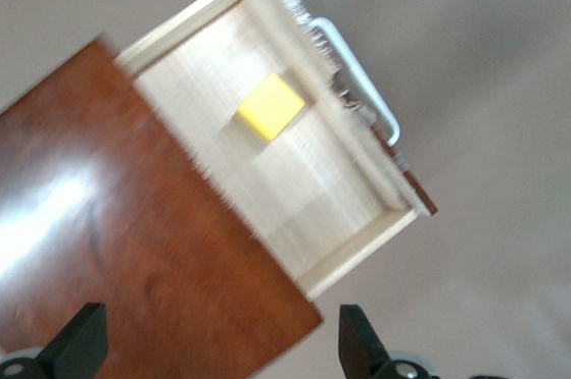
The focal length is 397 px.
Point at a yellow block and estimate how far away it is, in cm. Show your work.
Location: (270, 107)
Edge pixels: (252, 90), (287, 126)
Size in the image = sqrt((287 - 252)^2 + (126 - 90)^2) = 50 px
True size ≈ 6.5 cm
Depth = focal length * true size / size in the image = 397 * 6.5 / 50 = 51.6 cm
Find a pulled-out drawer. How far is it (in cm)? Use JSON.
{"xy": [327, 202], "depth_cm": 59.4}
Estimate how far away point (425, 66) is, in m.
0.592
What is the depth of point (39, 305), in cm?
36.7
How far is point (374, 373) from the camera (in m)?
0.112
